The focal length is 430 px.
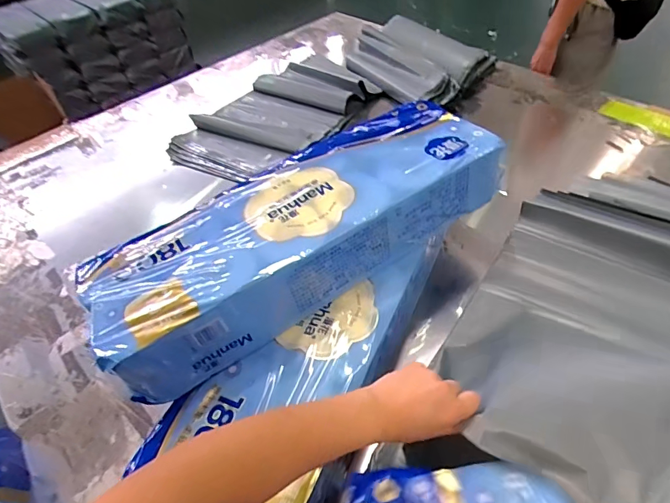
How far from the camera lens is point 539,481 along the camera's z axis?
0.402m

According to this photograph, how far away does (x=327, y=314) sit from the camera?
22.90 inches

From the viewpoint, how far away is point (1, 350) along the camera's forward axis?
706 millimetres

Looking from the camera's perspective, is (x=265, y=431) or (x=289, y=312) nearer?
(x=265, y=431)

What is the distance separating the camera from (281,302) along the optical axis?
543mm

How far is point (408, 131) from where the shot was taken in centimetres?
68.9

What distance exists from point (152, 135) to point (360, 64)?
2.008ft

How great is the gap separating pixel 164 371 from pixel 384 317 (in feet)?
0.886

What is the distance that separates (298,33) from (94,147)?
794 millimetres

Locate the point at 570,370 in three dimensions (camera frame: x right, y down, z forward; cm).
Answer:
(30.5, 15.3, 53.7)

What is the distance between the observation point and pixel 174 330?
1.568ft

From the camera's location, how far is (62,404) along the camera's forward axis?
2.089ft

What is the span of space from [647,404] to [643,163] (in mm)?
610

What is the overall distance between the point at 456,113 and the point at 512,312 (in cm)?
70.4

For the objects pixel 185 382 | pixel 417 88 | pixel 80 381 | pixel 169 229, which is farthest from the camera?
pixel 417 88

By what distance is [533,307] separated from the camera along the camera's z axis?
0.627m

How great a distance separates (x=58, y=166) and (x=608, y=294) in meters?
1.236

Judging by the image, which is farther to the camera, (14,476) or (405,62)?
(405,62)

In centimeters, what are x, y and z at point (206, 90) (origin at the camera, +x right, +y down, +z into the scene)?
(-39.0, -49.2, 135.4)

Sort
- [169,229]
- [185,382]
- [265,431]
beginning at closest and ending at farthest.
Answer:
[265,431], [185,382], [169,229]

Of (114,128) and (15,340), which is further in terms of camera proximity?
(114,128)

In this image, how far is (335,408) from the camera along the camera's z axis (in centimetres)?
37.7

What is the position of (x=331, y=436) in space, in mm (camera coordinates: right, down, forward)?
(-3, 153, 358)
